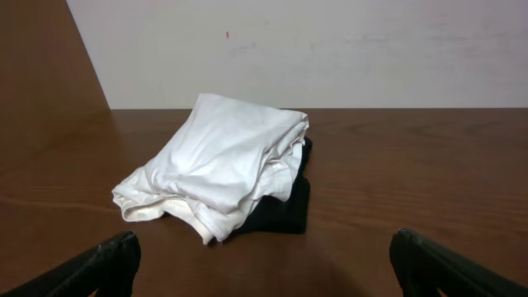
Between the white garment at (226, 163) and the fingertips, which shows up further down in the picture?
The fingertips.
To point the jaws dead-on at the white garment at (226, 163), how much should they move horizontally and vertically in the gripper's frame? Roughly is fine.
5 centimeters to the left, 8 centimeters down.
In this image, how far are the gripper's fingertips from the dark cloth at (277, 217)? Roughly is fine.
21 centimeters.
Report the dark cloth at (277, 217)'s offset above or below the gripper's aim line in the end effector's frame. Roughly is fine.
13 centimeters down.
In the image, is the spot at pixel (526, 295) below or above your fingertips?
Below.
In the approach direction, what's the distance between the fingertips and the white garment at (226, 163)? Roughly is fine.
19 centimeters.
